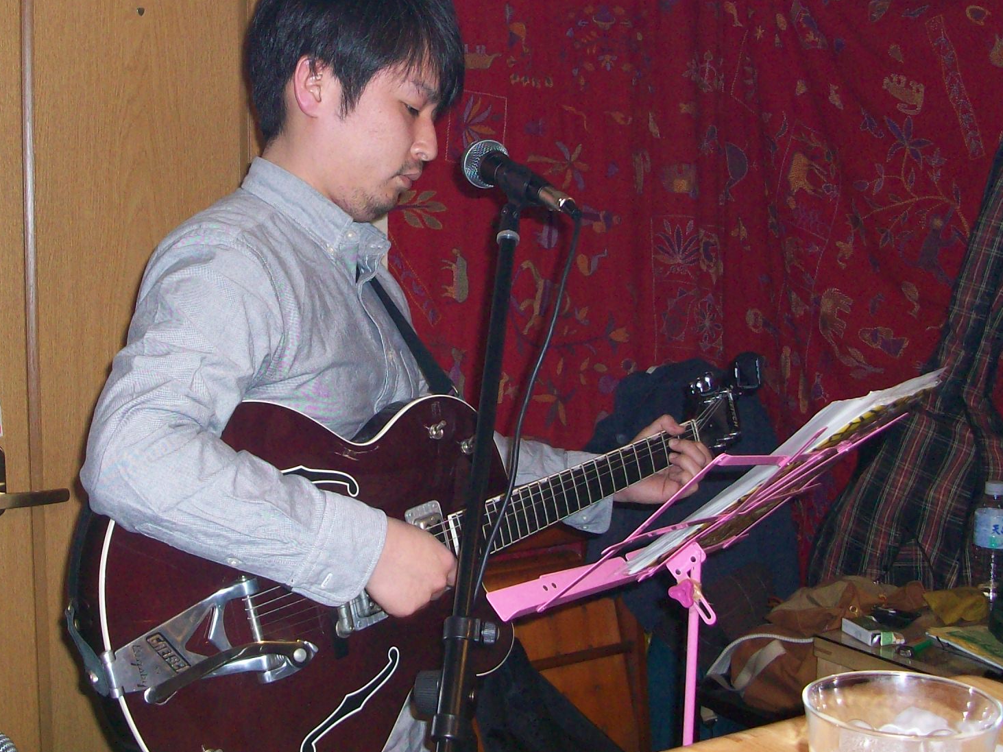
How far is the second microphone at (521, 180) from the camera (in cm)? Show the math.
Opposite edges: (475, 142), (574, 217)
Actual size across the line of sight ≈ 12.2 cm
Size in pixels = √((574 − 475)² + (217 − 142)²) = 124 px
Focal length ≈ 1380 px
Depth = focal length × actual size ÷ size in pixels = 1380 × 12.2 ÷ 124 = 135.8 cm
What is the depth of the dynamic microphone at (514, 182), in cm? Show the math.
Opposite edges: (476, 142), (573, 217)
Actual size across the line of sight ≈ 12.1 cm
Size in pixels = √((573 − 476)² + (217 − 142)²) = 123 px
Depth = focal length × actual size ÷ size in pixels = 1380 × 12.1 ÷ 123 = 135.8 cm
